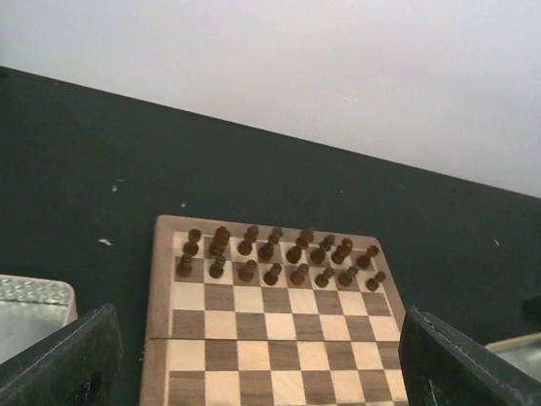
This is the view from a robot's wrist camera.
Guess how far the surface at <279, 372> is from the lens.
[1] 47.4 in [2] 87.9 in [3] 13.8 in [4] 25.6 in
3
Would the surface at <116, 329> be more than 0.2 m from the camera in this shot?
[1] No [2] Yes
1
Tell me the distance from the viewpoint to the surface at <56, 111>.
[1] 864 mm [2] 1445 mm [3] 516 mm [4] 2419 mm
3
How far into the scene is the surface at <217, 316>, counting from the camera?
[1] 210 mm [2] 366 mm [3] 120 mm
2
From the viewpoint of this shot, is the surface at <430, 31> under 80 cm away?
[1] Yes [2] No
1
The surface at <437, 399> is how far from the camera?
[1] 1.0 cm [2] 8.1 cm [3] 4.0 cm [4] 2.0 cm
2
